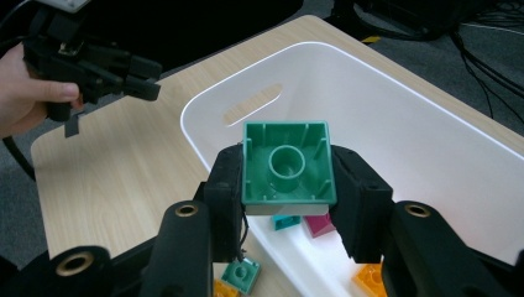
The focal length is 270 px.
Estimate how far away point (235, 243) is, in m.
0.077
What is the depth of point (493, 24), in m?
1.565
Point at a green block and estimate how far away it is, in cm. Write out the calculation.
Position in the image: (288, 180)
Opposite edges: (289, 121), (289, 214)
Size in pixels = 214 - 121 = 93 px
Real size ≈ 3.4 cm
Depth = focal length × real size / size in pixels = 270 × 3.4 / 93 = 9.9 cm
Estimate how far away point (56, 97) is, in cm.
28.6
